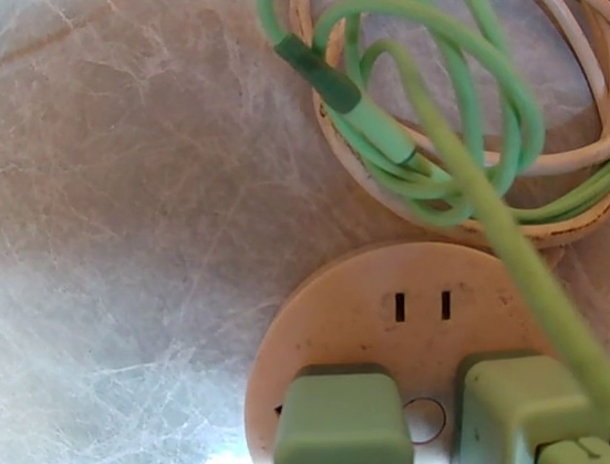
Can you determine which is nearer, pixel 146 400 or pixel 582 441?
pixel 582 441

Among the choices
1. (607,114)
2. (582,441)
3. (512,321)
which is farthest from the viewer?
(607,114)

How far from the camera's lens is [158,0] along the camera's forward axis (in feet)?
0.504

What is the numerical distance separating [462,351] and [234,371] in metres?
0.076

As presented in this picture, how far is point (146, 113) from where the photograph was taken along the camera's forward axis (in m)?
0.153

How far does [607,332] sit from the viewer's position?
146 mm

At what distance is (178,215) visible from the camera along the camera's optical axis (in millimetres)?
152

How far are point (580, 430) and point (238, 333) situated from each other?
0.109m

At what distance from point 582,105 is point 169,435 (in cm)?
19.6

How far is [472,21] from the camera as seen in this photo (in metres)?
0.149

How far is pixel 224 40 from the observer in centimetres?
15.2

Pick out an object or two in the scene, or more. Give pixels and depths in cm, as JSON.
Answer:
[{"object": "green plug", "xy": [341, 430], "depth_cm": 7.8}, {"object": "round white socket", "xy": [424, 308], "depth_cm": 12.0}]

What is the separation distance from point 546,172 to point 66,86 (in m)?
0.178

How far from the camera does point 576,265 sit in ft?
0.482

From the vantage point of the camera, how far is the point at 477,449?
0.319 feet

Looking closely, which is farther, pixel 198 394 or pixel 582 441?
pixel 198 394

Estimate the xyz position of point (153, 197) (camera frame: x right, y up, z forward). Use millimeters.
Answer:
(-52, 12, 153)

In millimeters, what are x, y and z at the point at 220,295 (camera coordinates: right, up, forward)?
(-28, -21, 152)
